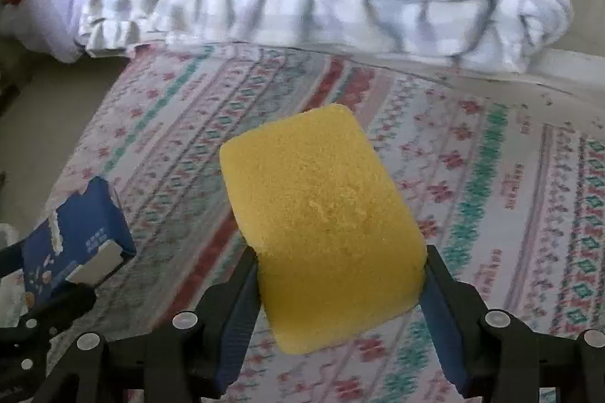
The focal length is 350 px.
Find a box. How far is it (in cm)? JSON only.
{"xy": [85, 241], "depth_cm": 15.4}
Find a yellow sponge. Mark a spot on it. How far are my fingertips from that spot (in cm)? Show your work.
Where the fingertips would meet: pixel (345, 261), depth: about 12.9 cm
Yellow sponge: pixel (331, 230), depth: about 11.2 cm
Ahead = object depth - fingertip depth = 11.2 - 12.9 = -1.7 cm
Right of the fingertips: about -0.5 cm
Down from the fingertips: about -1.5 cm
Total distance = sqrt(ahead^2 + right^2 + down^2) = sqrt((-1.7)^2 + (-0.5)^2 + (-1.5)^2) = 2.3 cm
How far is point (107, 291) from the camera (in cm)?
21.0
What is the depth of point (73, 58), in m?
0.825
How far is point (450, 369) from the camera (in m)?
0.071
